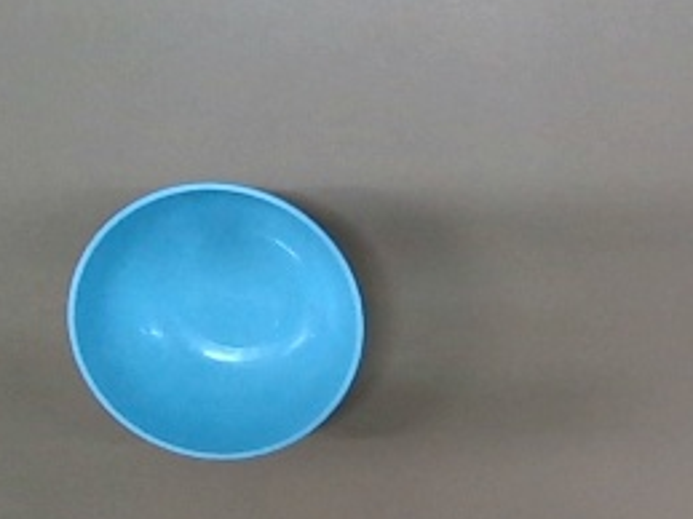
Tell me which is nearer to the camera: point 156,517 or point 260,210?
point 260,210

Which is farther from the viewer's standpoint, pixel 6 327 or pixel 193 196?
pixel 6 327

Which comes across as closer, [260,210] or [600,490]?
[260,210]

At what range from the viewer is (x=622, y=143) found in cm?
51.7

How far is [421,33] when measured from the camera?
0.513 m

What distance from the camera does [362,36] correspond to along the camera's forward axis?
0.515 m

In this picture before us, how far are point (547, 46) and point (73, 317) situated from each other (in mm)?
259

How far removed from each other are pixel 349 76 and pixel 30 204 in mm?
171

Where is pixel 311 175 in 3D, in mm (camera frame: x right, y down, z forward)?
(-16, -42, 532)

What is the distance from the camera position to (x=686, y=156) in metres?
0.516

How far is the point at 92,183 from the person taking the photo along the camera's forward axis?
1.775 feet

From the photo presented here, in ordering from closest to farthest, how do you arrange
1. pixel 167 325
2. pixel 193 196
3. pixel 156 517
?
pixel 193 196 → pixel 167 325 → pixel 156 517

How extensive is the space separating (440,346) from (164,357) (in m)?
0.140

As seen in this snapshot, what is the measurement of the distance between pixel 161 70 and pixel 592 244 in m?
0.231

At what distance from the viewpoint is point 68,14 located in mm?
523

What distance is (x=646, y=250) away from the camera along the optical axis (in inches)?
20.81

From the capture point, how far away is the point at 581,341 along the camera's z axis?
542 millimetres

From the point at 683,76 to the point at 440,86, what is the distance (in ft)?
0.403

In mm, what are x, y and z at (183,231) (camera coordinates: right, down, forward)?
(-77, -13, 523)

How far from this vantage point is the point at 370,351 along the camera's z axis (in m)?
0.551

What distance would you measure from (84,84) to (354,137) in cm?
13.2

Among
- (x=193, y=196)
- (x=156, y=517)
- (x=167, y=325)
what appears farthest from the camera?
(x=156, y=517)

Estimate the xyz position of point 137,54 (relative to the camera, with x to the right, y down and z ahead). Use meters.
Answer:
(-0.098, -0.098, 0.525)
